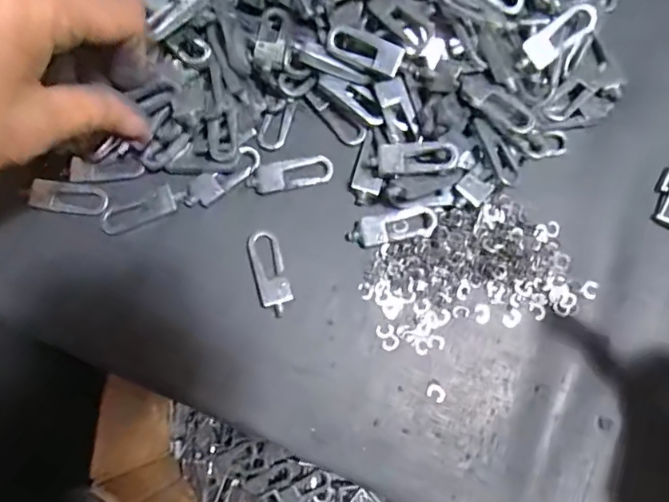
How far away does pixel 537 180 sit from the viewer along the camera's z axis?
0.259 meters

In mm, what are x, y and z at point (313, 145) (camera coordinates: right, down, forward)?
(-11, -56, 262)

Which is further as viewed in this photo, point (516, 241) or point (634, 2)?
point (634, 2)

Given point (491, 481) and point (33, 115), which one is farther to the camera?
point (491, 481)

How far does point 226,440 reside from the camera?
40.0cm

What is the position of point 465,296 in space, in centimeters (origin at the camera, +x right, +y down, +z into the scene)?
(6.4, 2.3, 24.4)

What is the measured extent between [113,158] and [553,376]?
0.796ft

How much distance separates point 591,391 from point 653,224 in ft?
0.298

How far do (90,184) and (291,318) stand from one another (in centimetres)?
12.4

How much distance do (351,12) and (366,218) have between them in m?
0.107

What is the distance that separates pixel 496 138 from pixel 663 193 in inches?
3.61

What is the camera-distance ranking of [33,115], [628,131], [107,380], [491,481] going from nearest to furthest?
1. [33,115]
2. [491,481]
3. [628,131]
4. [107,380]

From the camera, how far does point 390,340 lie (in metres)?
0.242

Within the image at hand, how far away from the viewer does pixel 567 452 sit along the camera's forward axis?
0.229 meters

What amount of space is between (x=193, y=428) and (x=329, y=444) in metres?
0.239

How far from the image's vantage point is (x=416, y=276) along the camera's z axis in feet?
0.803

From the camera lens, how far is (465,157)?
0.254 meters

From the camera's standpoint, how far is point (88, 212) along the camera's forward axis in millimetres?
250

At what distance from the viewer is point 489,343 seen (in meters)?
0.241

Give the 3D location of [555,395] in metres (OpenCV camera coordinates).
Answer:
(0.104, 0.068, 0.233)

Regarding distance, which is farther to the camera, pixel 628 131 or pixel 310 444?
pixel 628 131

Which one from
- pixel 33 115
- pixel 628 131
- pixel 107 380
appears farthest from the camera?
pixel 107 380

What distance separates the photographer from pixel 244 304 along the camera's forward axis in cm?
24.4
